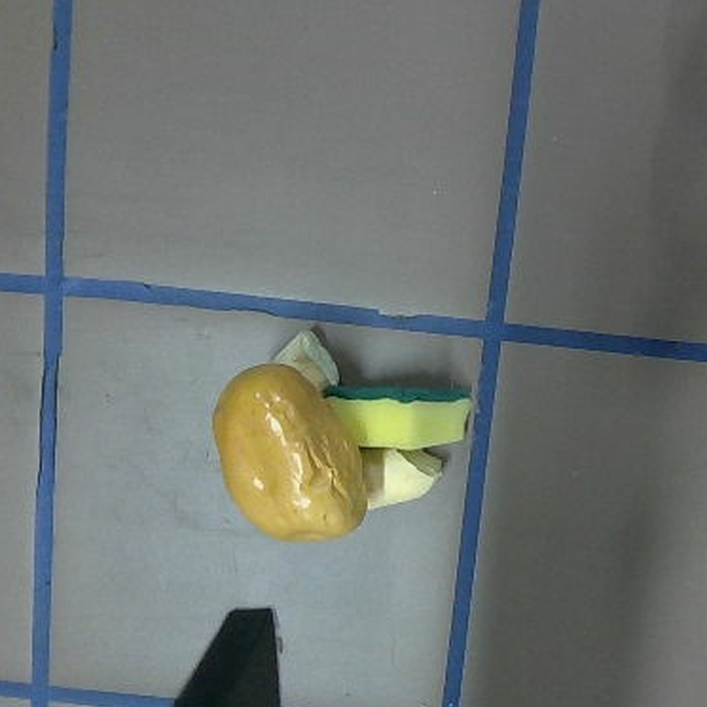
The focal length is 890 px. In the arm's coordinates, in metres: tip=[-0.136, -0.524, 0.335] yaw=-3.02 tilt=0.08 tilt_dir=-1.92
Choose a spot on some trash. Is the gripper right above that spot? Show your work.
Trash: pixel (321, 452)
Where the gripper would land: (491, 409)
Offset right in the image ≈ -0.082 m
Offset up in the image ≈ -0.010 m
Image right, in the arm's axes = (cos(yaw), sin(yaw)) = (cos(-3.02), sin(-3.02)) = (-0.993, -0.121)
Image up, in the arm's axes = (-sin(yaw), cos(yaw)) = (0.121, -0.993)
Move = offset right × image right + offset up × image up = -0.082 × (-0.993, -0.121) + (-0.010) × (0.121, -0.993) = (0.080, 0.020) m
New position = tip + move = (-0.136, -0.524) + (0.080, 0.020) = (-0.056, -0.504) m
Distance to move = √(0.080² + 0.020²) = 0.082 m
Lined up (within 0.02 m)? 0.082 ≥ 0.02, so no
